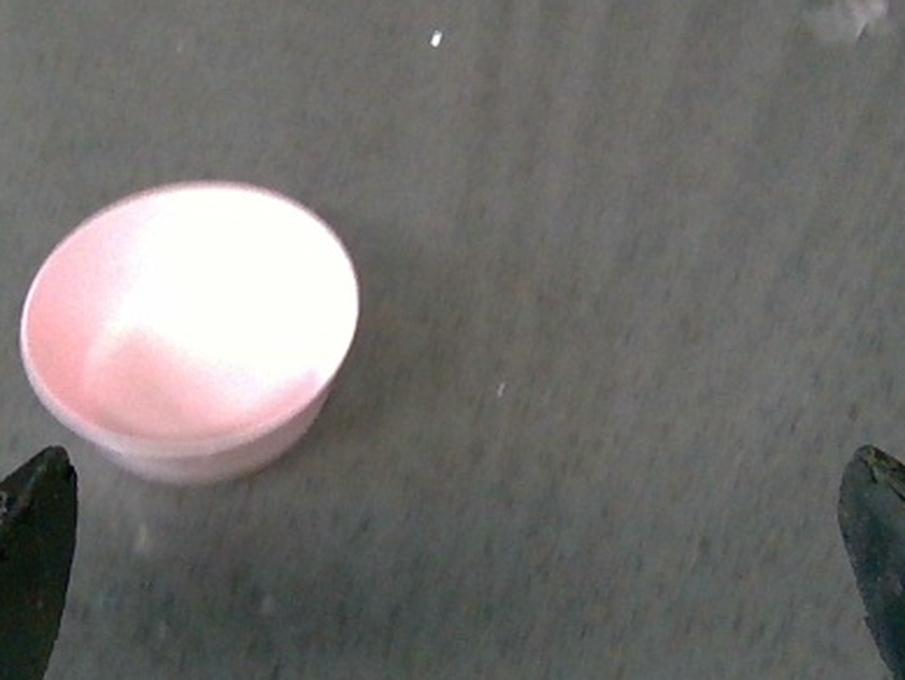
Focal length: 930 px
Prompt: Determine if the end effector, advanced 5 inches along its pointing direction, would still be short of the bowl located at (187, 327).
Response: Yes

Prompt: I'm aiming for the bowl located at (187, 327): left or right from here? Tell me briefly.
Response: Left, that's it.

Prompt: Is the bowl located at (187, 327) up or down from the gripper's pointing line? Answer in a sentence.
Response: Move down.

